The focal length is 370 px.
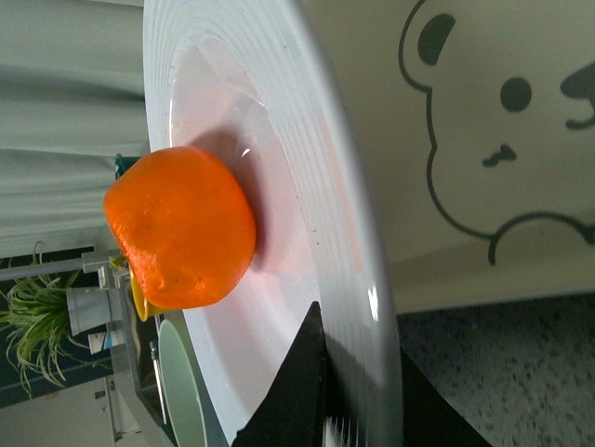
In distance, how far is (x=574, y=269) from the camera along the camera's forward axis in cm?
9.9

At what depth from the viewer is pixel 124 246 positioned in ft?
0.46

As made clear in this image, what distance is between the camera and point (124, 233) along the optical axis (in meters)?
0.14

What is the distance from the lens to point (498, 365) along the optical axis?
0.430 ft

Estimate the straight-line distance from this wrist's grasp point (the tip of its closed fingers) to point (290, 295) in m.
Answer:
0.06

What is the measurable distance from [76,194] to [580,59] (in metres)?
0.88

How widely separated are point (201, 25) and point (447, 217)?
102 mm

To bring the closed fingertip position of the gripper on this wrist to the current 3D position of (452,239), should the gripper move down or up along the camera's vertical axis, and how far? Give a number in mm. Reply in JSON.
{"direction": "up", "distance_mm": 18}

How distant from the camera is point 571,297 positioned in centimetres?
10.7

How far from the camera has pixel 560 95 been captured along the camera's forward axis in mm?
97

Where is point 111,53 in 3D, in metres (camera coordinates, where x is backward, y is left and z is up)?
(-0.335, 0.171, 0.159)

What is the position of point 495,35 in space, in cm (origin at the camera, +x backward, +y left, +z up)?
(-10.7, -5.8, 5.6)

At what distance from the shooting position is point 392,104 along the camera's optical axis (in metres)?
0.14

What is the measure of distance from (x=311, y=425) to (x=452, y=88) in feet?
0.36

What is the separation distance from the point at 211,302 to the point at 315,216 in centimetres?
10.3

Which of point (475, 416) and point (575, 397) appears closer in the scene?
point (575, 397)

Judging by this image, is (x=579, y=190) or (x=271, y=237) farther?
(x=271, y=237)

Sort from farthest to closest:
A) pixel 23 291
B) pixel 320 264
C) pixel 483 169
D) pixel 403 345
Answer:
pixel 23 291 > pixel 403 345 > pixel 483 169 > pixel 320 264

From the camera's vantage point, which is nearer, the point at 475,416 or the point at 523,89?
the point at 523,89

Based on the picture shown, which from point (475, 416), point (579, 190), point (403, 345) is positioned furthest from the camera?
point (403, 345)

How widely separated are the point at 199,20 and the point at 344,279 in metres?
0.09

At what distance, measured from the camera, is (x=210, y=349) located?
0.672ft

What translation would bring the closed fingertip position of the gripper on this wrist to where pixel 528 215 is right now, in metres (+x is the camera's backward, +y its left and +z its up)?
(-0.007, -0.060, 0.026)

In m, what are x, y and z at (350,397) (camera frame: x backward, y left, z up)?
(-0.069, -0.010, -0.031)

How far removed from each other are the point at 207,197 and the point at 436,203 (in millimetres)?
87

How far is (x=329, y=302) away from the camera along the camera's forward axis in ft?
0.24

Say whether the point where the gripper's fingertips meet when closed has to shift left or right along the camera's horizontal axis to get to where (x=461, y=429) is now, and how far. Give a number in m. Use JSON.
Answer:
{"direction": "right", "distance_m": 0.019}
